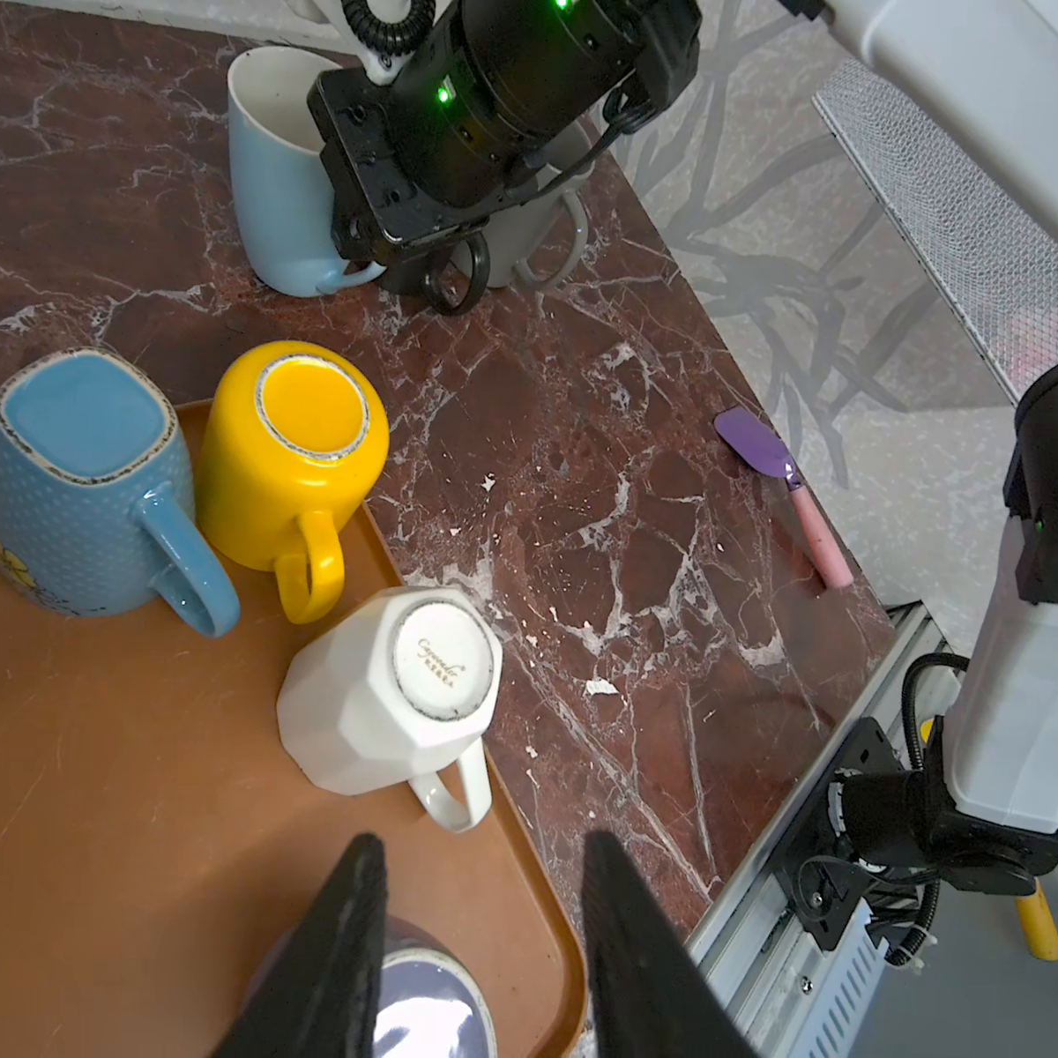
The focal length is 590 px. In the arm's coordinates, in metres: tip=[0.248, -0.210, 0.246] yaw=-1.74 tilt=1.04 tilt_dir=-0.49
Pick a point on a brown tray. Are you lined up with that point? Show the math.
Brown tray: pixel (26, 831)
Where the gripper would land if lowered vertically: (239, 868)
Gap right in the picture ≈ -0.086 m
Gap up in the picture ≈ 0.014 m
Picture right, in the arm's axes = (cos(yaw), sin(yaw)) = (cos(-1.74), sin(-1.74)) = (-0.168, -0.986)
Picture up, in the arm's axes = (-sin(yaw), cos(yaw)) = (0.986, -0.168)
Move = gap right * picture right + gap up * picture up = -0.086 * (-0.168, -0.986) + 0.014 * (0.986, -0.168) = (0.028, 0.082) m
New position = tip + move = (0.248, -0.210) + (0.028, 0.082) = (0.276, -0.128) m
Length of the move = sqrt(0.028^2 + 0.082^2) = 0.087 m
Lined up (within 0.02 m)? 0.087 >= 0.02, so no
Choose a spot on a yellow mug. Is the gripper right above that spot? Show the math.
Yellow mug: pixel (297, 424)
Where the gripper would land if lowered vertically: (239, 868)
Gap right in the picture ≈ -0.020 m, after correcting for the viewing angle (in raw pixels, the point is right of the landing spot)
Gap up in the picture ≈ 0.161 m
Picture right, in the arm's axes = (cos(yaw), sin(yaw)) = (cos(-1.74), sin(-1.74)) = (-0.168, -0.986)
Picture up, in the arm's axes = (-sin(yaw), cos(yaw)) = (0.986, -0.168)
Move = gap right * picture right + gap up * picture up = -0.020 * (-0.168, -0.986) + 0.161 * (0.986, -0.168) = (0.162, -0.007) m
New position = tip + move = (0.248, -0.210) + (0.162, -0.007) = (0.410, -0.217) m
Length of the move = sqrt(0.162^2 + (-0.007)^2) = 0.162 m
Lined up (within 0.02 m)? 0.162 >= 0.02, so no
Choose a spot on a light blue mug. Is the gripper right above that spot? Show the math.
Light blue mug: pixel (92, 534)
Where the gripper would land if lowered vertically: (239, 868)
Gap right in the picture ≈ -0.084 m
Gap up in the picture ≈ 0.104 m
Picture right, in the arm's axes = (cos(yaw), sin(yaw)) = (cos(-1.74), sin(-1.74)) = (-0.168, -0.986)
Picture up, in the arm's axes = (-sin(yaw), cos(yaw)) = (0.986, -0.168)
Move = gap right * picture right + gap up * picture up = -0.084 * (-0.168, -0.986) + 0.104 * (0.986, -0.168) = (0.117, 0.065) m
New position = tip + move = (0.248, -0.210) + (0.117, 0.065) = (0.365, -0.145) m
Length of the move = sqrt(0.117^2 + 0.065^2) = 0.134 m
Lined up (within 0.02 m)? 0.134 >= 0.02, so no
